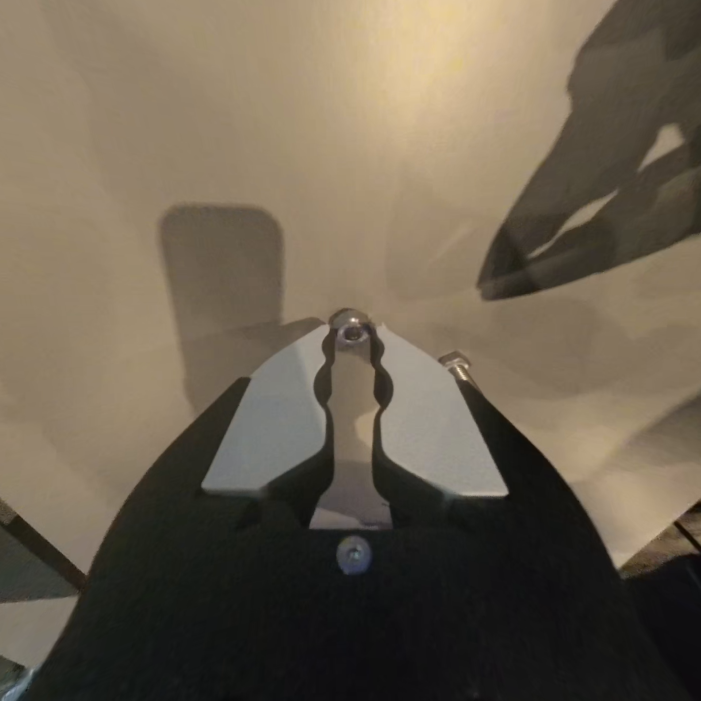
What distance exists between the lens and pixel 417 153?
0.112 metres

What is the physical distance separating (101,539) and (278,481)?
27.4cm

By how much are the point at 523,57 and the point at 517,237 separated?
6.1cm

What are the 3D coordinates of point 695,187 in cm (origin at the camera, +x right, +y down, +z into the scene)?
(14.9, -7.1, 12.7)

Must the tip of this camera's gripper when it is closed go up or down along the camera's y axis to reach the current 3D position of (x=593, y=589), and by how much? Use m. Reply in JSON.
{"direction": "down", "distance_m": 0.049}

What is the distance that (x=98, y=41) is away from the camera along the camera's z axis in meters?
0.089

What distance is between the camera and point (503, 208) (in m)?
0.126

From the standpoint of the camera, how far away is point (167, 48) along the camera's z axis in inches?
3.60

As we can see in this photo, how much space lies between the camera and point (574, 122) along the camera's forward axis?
11.1 cm

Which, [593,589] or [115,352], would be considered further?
[115,352]

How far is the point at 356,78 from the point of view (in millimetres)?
99

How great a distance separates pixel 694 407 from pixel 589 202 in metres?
0.192

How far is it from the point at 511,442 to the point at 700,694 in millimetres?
505

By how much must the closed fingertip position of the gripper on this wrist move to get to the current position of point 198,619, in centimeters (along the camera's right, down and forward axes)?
(-2.3, 4.8, -10.1)

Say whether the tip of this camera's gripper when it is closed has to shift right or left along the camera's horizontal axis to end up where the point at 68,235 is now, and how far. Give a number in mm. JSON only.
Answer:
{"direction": "left", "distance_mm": 113}

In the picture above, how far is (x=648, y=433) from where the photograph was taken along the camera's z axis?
220mm

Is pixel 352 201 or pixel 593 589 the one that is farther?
pixel 352 201

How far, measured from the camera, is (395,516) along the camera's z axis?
9.78 inches

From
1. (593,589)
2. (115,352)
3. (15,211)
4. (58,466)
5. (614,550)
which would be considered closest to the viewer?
(593,589)

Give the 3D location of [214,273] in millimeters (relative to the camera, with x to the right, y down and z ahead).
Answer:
(-60, -34, 130)

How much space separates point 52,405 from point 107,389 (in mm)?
33

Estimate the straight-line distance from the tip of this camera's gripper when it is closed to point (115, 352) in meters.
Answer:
0.118

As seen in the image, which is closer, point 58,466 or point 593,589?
point 593,589

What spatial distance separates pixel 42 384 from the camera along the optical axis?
152 millimetres

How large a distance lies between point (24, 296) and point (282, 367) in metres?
0.125

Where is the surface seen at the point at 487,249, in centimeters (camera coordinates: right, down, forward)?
(6.3, -4.7, 13.5)

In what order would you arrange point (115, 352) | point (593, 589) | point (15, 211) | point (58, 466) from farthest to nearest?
1. point (58, 466)
2. point (115, 352)
3. point (15, 211)
4. point (593, 589)
